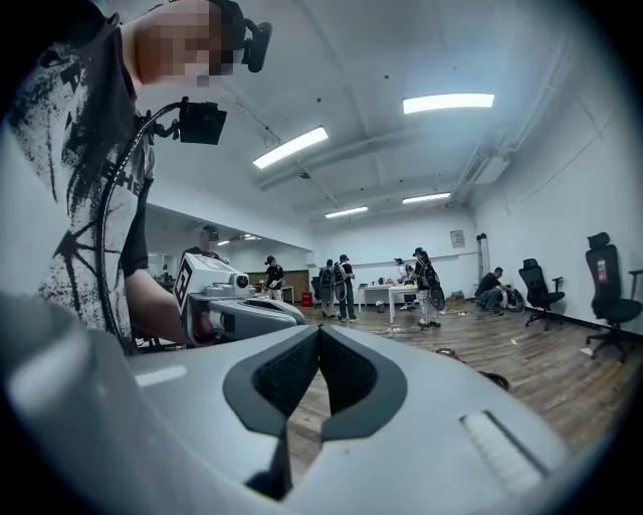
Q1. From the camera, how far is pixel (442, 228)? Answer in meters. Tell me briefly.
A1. Looks like 4.06m.

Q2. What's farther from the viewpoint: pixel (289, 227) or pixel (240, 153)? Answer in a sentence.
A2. My answer is pixel (289, 227).

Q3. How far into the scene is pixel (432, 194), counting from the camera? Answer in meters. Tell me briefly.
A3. 3.05m from the camera.

